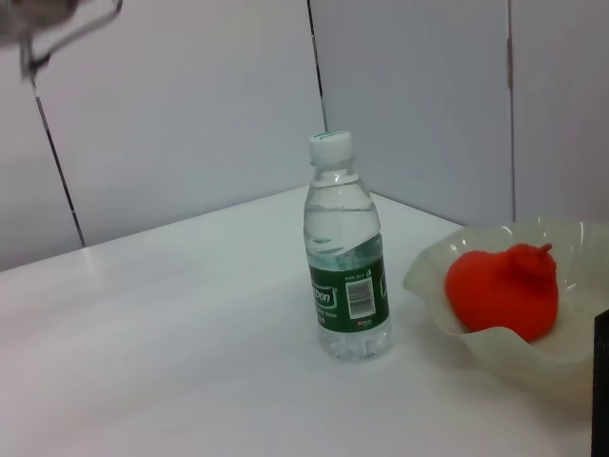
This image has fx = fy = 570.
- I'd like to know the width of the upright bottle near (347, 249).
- 5.9 centimeters
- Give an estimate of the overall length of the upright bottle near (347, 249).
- 18.0 centimeters
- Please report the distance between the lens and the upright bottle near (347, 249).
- 42.7 centimeters
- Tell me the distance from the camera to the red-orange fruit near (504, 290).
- 43.8 centimeters
